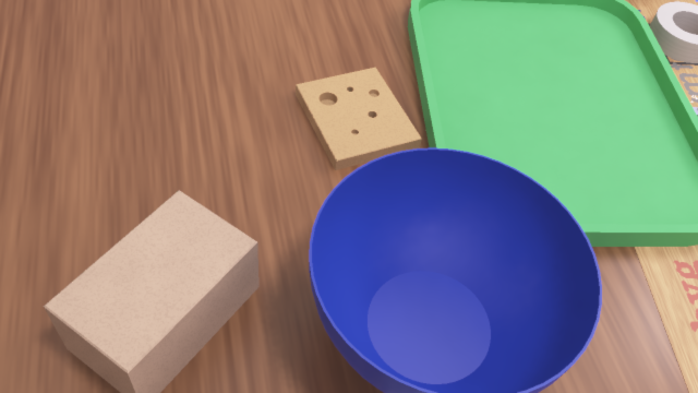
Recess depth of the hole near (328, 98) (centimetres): 0.7 centimeters
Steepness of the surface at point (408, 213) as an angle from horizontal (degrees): 58 deg
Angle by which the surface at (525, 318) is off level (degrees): 51 deg
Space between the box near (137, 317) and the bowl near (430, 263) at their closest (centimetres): 3.3 centimeters
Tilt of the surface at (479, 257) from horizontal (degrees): 51 deg
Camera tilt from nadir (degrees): 39 deg
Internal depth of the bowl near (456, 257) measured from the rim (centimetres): 6.9 centimeters
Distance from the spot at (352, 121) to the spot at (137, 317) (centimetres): 21.0 centimeters
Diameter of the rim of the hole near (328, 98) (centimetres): 1.3 centimeters
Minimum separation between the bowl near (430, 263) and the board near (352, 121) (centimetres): 7.2 centimeters
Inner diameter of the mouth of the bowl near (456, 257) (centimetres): 13.9 centimeters
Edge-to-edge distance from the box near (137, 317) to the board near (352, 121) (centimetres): 10.1 centimeters
